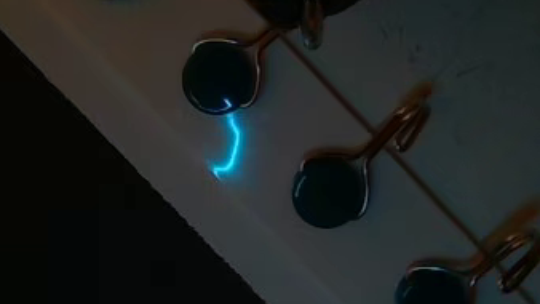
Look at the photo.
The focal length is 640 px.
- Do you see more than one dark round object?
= Yes, there are several.
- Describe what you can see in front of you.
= The view is dim, showing a pale surface with a thin dark line running diagonally across it and a very dark area at the lower left. Several dark round pieces with copper-coloured wire hooks are spread along the line. A jagged, bright blue glow extends from one of the round pieces.
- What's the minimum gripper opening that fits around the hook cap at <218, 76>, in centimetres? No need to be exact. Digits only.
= 2
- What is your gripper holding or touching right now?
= No gripper fingers can be made out in this view, so I can't see it holding or touching anything.
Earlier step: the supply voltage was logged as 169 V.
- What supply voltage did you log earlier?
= The supply voltage logged earlier was 169 V.
